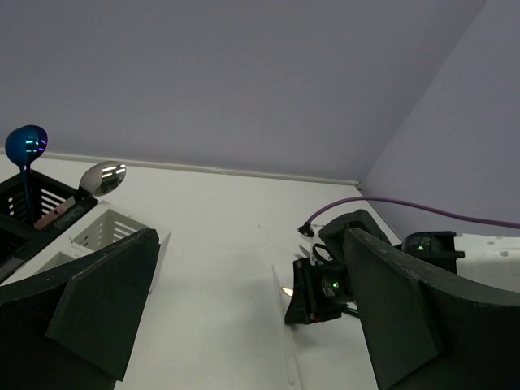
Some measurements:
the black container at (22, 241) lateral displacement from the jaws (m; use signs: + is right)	-0.269
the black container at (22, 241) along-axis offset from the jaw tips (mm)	109
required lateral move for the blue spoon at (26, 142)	left
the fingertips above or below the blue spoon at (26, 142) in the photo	below
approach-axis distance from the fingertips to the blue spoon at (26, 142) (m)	0.238
